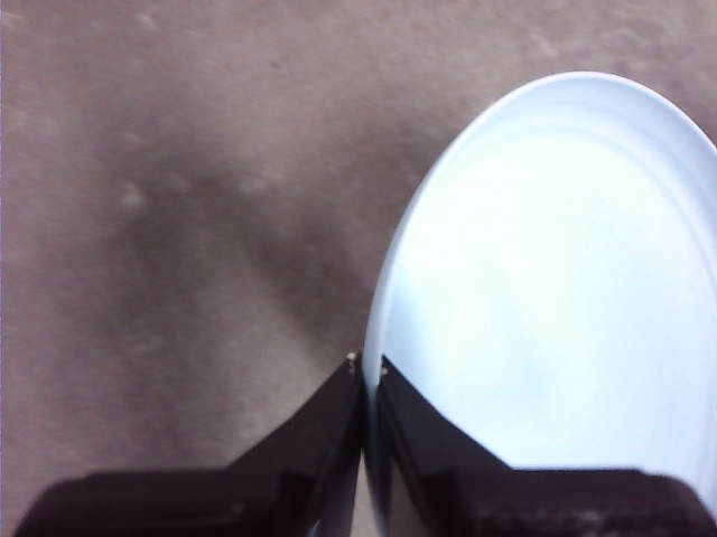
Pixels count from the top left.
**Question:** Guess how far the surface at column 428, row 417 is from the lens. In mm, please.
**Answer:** Looks like 95 millimetres.

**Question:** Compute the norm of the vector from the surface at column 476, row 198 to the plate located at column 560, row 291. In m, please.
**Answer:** Estimated: 0.050 metres.

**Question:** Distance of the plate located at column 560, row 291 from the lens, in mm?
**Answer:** About 185 millimetres from the camera.

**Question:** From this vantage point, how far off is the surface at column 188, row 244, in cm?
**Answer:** Roughly 31.0 centimetres.

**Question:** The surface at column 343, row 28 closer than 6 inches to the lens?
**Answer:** no

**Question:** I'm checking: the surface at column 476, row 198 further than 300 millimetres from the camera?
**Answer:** no

